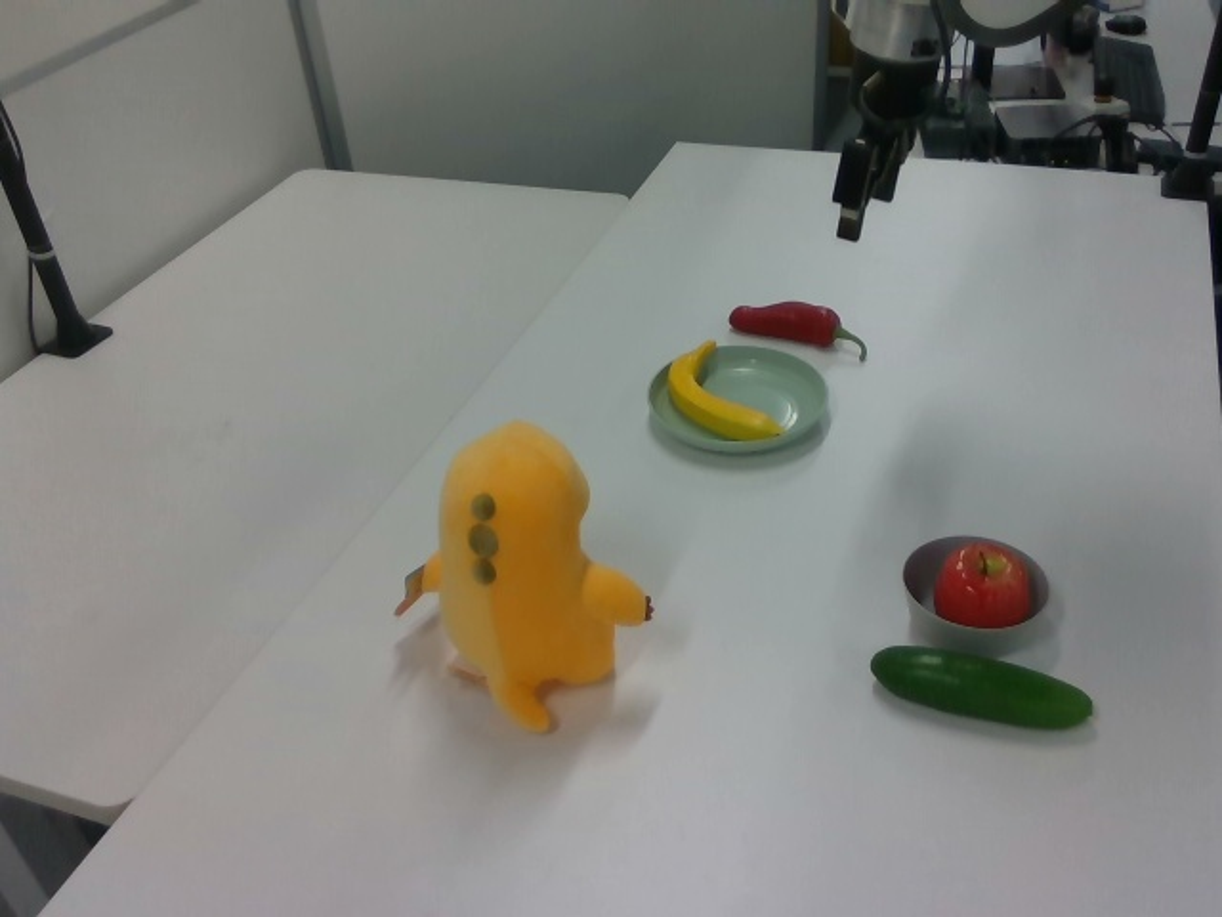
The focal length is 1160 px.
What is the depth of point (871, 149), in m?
1.025
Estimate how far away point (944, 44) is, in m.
0.996
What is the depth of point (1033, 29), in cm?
86.5
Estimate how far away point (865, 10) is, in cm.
98.8
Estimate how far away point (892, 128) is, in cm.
106.6
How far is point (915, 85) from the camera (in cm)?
101.5
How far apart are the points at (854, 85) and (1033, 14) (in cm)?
21.0
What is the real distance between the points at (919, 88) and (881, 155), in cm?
6.9
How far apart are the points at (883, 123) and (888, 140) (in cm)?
2.9
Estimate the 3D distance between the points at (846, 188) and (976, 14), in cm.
23.2
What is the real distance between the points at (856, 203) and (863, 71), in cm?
11.3
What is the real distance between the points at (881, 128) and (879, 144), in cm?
1.3
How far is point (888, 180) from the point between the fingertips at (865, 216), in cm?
4.8
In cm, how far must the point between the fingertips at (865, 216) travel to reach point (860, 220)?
5.5
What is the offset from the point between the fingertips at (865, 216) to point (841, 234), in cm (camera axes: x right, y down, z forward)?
-3.2, 2.4, -3.9
